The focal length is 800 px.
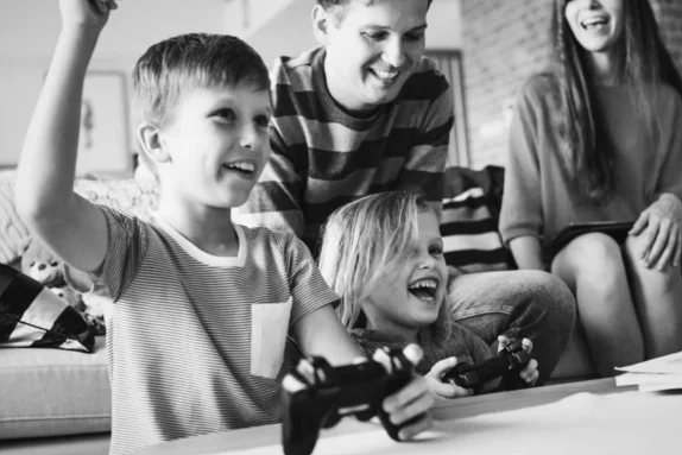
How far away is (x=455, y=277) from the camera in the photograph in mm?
1768

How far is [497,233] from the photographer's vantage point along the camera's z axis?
6.98ft

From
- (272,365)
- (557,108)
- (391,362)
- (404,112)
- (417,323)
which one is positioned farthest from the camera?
(557,108)

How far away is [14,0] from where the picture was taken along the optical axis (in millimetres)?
6278

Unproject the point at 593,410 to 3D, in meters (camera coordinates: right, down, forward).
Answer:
(0.26, 0.19, 0.83)

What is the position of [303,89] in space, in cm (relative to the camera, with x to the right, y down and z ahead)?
(-7, -27, 156)

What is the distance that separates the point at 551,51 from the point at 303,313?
4.08 feet

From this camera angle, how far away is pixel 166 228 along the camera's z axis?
1.03 meters

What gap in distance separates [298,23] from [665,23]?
300 centimetres

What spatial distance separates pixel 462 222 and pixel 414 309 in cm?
78

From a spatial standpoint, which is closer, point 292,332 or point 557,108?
point 292,332

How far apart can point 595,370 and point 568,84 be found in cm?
68

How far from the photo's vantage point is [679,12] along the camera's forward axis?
4844 mm

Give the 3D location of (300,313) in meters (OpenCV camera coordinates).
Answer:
(-0.05, 0.11, 1.06)

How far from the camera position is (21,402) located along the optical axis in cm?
143

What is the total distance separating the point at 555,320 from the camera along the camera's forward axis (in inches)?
62.6

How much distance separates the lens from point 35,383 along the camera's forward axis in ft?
4.71

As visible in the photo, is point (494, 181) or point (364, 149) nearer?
point (364, 149)

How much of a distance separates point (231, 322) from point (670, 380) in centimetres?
53

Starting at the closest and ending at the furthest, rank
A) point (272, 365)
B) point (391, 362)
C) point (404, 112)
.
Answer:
1. point (391, 362)
2. point (272, 365)
3. point (404, 112)

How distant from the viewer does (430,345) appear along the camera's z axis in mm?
1425

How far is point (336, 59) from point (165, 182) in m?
0.59
